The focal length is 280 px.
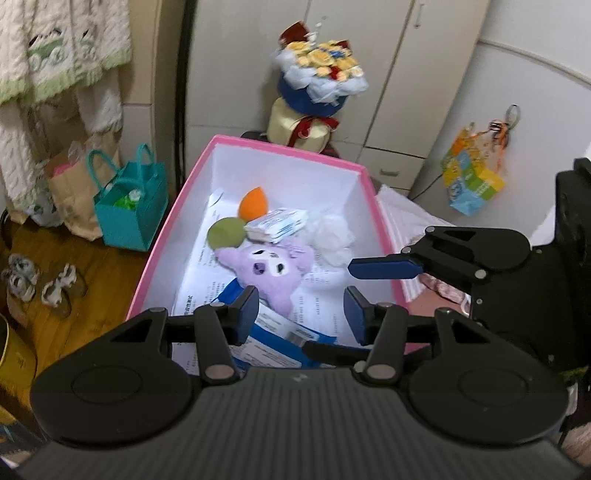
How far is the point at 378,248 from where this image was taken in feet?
0.90

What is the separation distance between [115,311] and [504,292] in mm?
1102

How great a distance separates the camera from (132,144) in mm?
995

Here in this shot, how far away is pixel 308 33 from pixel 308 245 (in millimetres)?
613

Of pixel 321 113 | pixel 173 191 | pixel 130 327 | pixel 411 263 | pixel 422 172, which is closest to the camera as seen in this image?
pixel 130 327

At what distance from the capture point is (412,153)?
1.13m

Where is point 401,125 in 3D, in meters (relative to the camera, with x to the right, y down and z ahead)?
(0.421, -0.420, 1.017)

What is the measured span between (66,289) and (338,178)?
1.10 metres

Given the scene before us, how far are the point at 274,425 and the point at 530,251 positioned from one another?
0.17 metres

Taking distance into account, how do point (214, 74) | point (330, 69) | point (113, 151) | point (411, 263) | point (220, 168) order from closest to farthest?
point (411, 263) < point (220, 168) < point (330, 69) < point (214, 74) < point (113, 151)

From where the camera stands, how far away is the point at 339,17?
2.278ft

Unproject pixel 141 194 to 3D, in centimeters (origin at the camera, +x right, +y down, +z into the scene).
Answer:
(-50.7, -10.9, 78.3)

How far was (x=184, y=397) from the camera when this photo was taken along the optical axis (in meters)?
0.05

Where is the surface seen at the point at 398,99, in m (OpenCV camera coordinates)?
(0.383, -0.496, 0.932)

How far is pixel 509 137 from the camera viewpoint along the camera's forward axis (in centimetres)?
69.2

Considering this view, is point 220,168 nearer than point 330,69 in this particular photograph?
Yes

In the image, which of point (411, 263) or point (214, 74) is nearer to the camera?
point (411, 263)

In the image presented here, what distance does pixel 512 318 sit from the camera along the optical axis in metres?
0.10

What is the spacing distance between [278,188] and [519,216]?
0.76 meters

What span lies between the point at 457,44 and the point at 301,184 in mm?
985

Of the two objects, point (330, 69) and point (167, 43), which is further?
point (167, 43)

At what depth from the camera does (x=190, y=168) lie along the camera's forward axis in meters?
1.02

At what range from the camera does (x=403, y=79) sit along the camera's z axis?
0.87m
